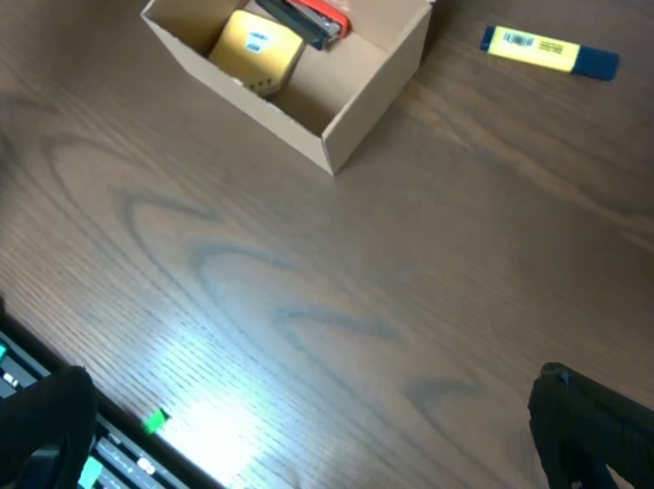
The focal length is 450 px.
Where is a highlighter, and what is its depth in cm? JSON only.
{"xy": [584, 61], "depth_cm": 39.7}
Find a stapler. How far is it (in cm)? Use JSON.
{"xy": [303, 13], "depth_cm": 43.0}
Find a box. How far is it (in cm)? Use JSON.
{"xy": [325, 87], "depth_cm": 44.1}
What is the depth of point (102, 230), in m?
0.454
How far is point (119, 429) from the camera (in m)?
0.408
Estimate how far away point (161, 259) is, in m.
0.441
